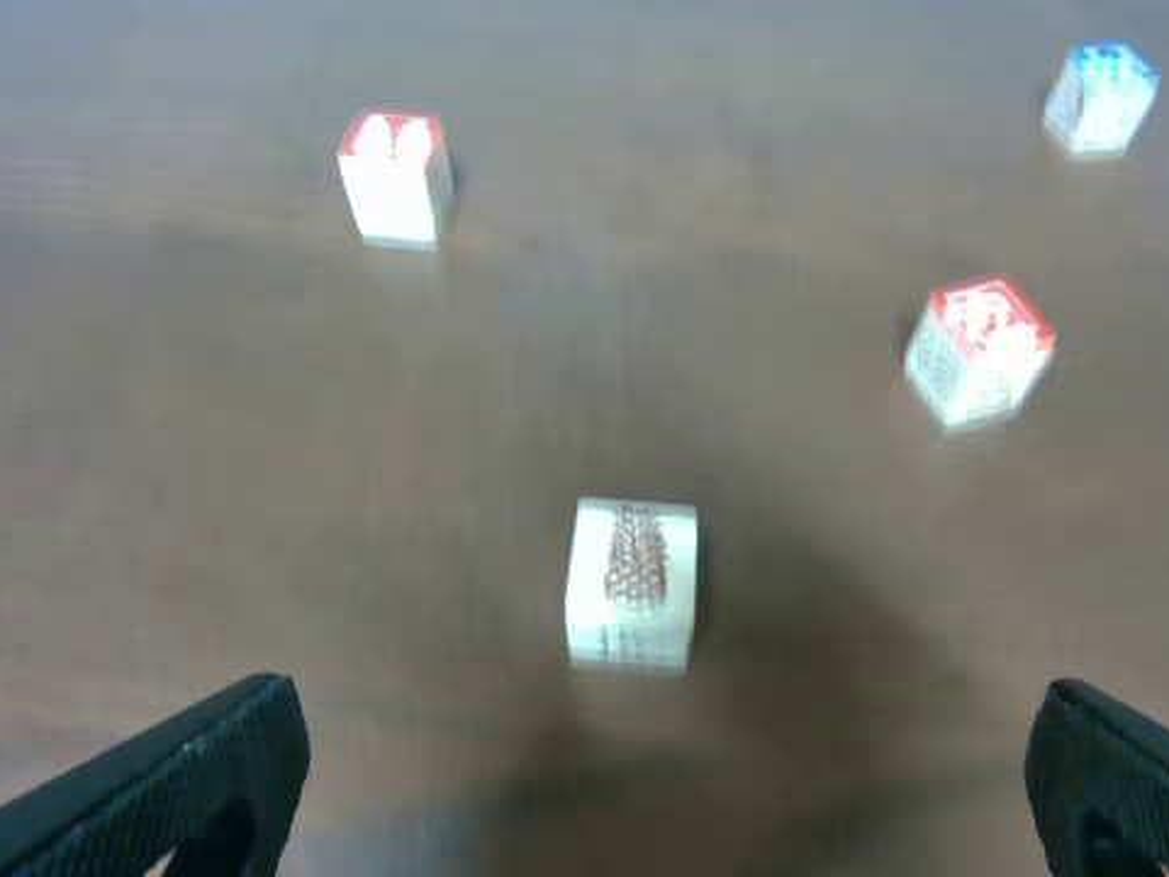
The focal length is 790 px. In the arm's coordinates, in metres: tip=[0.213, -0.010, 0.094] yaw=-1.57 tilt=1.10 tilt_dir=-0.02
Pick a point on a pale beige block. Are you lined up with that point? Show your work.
Pale beige block: pixel (634, 581)
Where the gripper would land, going straight down: (627, 866)
Gap right in the picture ≈ -0.001 m
Gap up in the picture ≈ 0.057 m
Picture right, in the arm's axes = (cos(yaw), sin(yaw)) = (cos(-1.57), sin(-1.57)) = (0.001, -1.000)
Picture up, in the arm's axes = (-sin(yaw), cos(yaw)) = (1.000, 0.001)
Move = gap right × picture right + gap up × picture up = -0.001 × (0.001, -1.000) + 0.057 × (1.000, 0.001) = (0.057, 0.001) m
Target = tip + move = (0.213, -0.010) + (0.057, 0.001) = (0.270, -0.009) m
Distance to move = √(0.057² + 0.001²) = 0.057 m
Lined up (within 0.02 m)? 0.057 ≥ 0.02, so no
